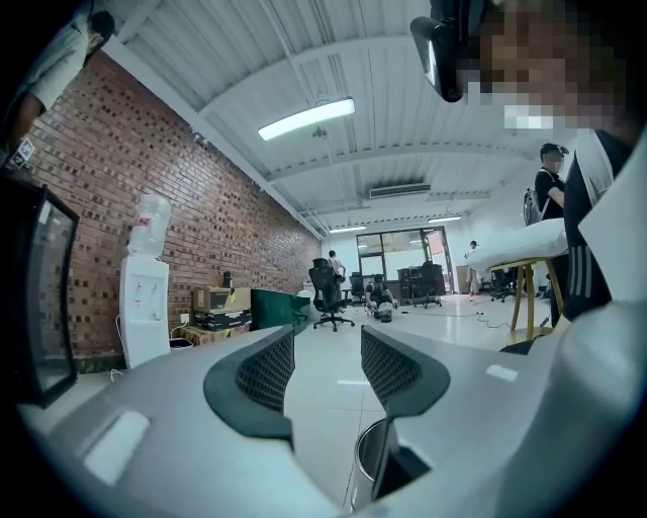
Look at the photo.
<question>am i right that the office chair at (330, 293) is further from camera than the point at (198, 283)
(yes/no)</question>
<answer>Yes</answer>
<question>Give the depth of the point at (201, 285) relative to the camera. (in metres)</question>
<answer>1.374</answer>
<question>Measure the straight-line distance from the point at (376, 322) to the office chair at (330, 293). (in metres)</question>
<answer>1.060</answer>
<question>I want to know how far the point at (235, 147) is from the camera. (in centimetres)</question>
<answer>193.4</answer>
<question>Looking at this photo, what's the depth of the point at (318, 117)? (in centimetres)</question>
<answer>140.8</answer>
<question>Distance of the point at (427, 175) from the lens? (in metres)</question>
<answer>2.804</answer>
